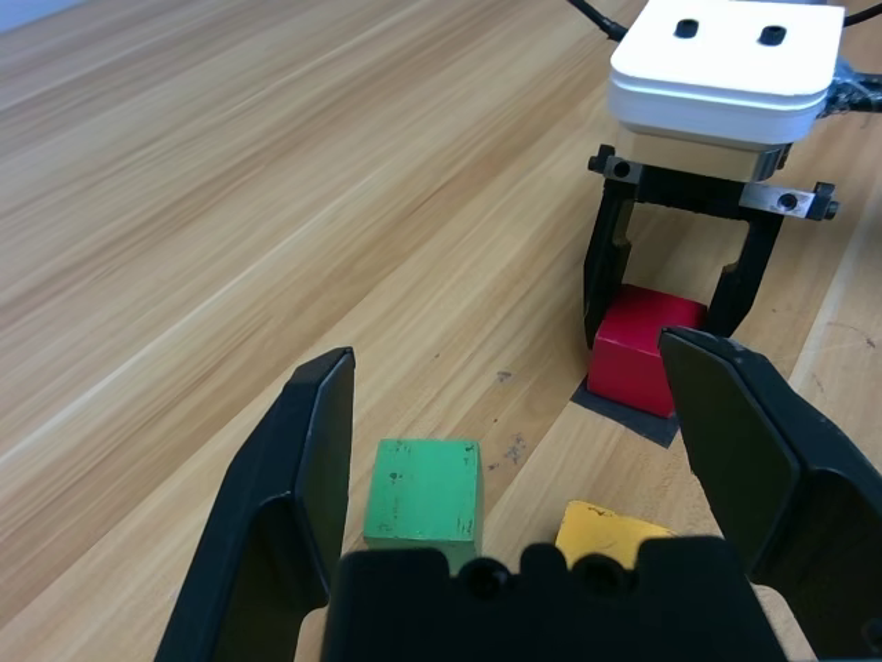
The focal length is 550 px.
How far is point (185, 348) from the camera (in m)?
0.308
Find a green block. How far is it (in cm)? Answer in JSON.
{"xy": [427, 488], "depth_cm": 19.5}
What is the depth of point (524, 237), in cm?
34.1
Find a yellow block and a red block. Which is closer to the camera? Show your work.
Yellow block: pixel (593, 530), depth ~ 18.4 cm
Red block: pixel (626, 375), depth ~ 24.5 cm
Depths: 18.4 < 24.5
Answer: yellow block
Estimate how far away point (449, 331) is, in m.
0.298
